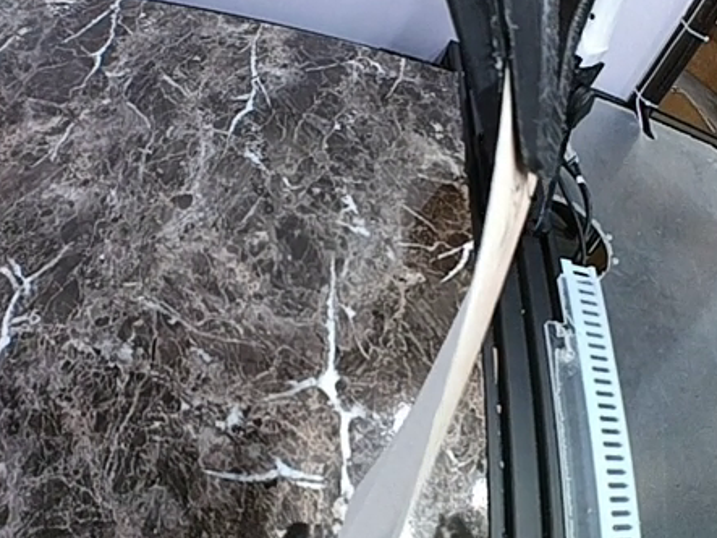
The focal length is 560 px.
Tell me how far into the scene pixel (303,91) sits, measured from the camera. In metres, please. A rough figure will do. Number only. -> 0.53
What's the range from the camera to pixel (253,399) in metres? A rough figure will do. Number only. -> 0.34
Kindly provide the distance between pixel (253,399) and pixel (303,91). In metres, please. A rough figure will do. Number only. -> 0.32
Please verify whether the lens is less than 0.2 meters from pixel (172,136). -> no
